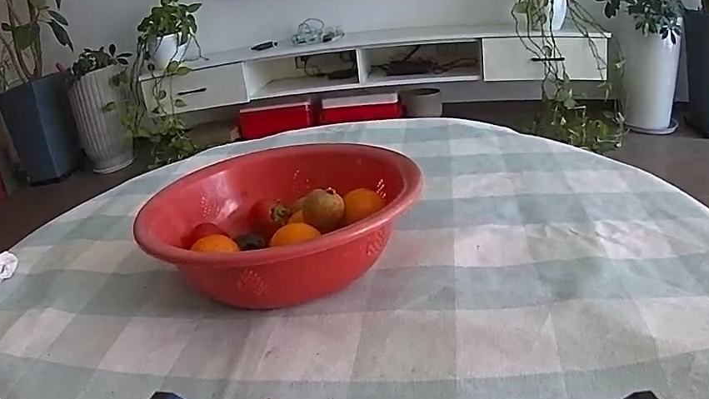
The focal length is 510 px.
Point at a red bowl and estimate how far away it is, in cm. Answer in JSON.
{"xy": [222, 192], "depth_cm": 39.1}
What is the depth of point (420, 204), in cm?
42.7
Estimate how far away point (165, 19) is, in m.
1.921
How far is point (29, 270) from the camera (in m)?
0.374
